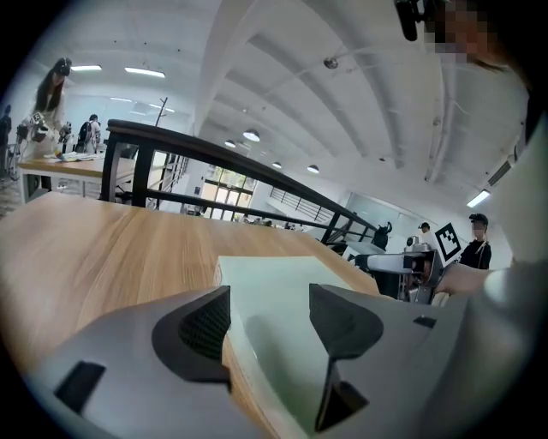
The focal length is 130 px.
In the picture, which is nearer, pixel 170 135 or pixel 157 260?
pixel 157 260

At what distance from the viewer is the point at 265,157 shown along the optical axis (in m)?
7.300

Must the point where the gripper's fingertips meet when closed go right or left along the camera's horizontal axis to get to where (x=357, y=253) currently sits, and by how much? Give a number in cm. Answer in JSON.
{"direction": "right", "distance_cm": 70.5}

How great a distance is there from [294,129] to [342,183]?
3315 millimetres

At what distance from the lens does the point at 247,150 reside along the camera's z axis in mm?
6879

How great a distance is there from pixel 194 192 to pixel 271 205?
5120mm

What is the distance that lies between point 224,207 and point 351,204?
6.910 metres

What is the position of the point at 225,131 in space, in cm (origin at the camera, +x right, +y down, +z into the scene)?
(-263.4, -501.2, 614.7)

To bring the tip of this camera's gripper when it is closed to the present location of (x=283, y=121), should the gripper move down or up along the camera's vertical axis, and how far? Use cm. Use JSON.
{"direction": "up", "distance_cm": 416.1}

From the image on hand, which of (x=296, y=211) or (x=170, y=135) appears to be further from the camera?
(x=296, y=211)

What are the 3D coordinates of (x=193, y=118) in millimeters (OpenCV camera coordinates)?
(-2572, -3323, 3149)

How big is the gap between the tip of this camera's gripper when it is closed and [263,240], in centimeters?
37.3

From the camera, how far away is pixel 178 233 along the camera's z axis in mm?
306

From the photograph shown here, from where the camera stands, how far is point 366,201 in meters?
5.502

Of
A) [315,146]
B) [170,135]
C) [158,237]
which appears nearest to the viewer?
[158,237]

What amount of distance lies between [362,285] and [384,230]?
251.3cm

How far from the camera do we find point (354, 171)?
208.11 inches

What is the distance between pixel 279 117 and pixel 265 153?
287.7 cm

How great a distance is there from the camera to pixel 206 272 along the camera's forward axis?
0.780 ft

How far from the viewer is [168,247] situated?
0.244m

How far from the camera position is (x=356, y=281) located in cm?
42.8

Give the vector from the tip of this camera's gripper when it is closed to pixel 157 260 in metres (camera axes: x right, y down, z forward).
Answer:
(-0.233, 0.021, 0.091)

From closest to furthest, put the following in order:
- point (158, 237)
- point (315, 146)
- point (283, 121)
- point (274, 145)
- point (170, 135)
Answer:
point (158, 237), point (170, 135), point (283, 121), point (315, 146), point (274, 145)

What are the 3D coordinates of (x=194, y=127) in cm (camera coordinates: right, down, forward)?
(-316.9, -383.5, 412.4)

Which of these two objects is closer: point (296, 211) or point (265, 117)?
point (265, 117)

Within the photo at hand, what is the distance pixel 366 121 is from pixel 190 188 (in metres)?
8.612

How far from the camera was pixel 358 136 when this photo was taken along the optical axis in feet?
12.369
